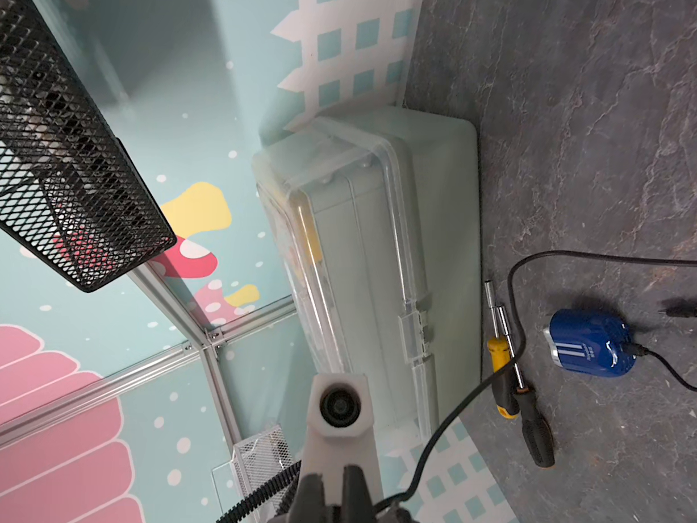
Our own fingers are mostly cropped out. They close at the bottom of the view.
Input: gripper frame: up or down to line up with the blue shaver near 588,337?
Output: down
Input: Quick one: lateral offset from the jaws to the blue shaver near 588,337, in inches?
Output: 9 inches right
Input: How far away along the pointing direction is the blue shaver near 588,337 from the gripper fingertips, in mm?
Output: 216 millimeters
